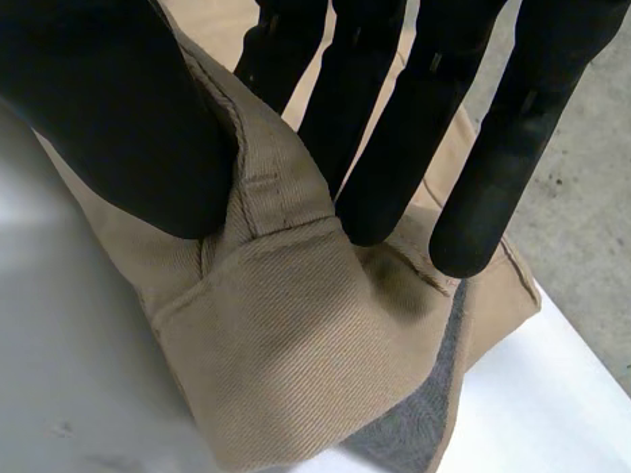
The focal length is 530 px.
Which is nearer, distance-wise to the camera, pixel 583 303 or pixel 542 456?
pixel 542 456

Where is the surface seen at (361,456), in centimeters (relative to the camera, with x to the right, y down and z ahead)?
(1.6, 7.6, 18.2)

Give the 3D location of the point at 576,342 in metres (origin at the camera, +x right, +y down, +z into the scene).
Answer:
(0.251, 0.103, 0.514)

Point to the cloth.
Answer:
(277, 347)

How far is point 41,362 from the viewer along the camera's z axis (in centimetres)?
12.4

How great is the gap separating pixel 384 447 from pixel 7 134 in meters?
0.163

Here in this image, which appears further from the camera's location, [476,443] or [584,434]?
[584,434]

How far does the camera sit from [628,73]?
504 millimetres

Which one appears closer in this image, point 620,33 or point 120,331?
point 120,331

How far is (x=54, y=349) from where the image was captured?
12.8 centimetres

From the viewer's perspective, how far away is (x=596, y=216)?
529 millimetres

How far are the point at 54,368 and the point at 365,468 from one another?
107 millimetres

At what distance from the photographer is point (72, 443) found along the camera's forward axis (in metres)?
0.116

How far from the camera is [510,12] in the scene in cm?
54.7

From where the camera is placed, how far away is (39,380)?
0.121 meters

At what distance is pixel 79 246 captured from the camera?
0.505ft

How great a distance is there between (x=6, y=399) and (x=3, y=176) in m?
0.069

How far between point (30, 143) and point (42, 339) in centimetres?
7.1
